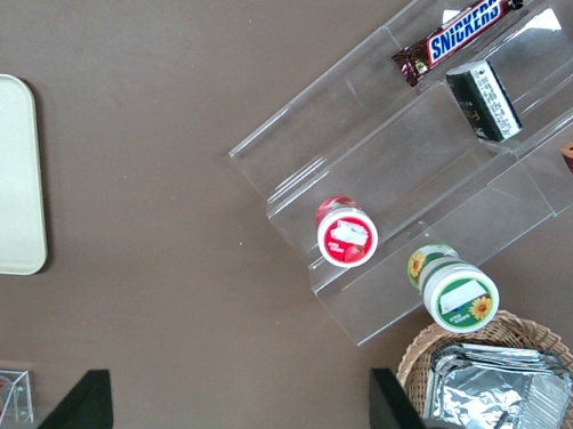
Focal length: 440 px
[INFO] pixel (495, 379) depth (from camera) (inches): 22
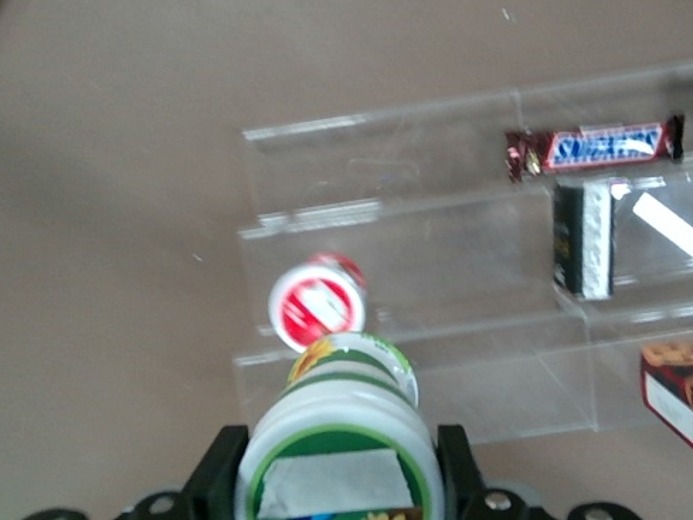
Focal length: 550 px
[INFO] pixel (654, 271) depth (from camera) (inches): 18
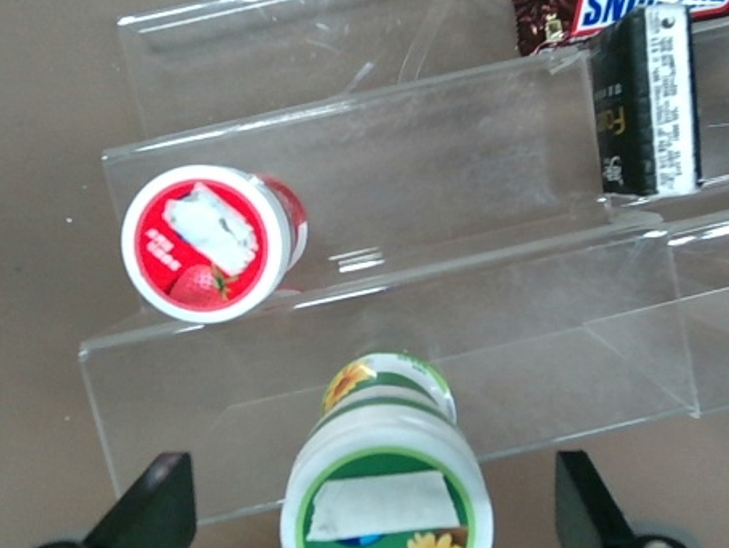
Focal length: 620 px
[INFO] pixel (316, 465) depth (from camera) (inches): 6
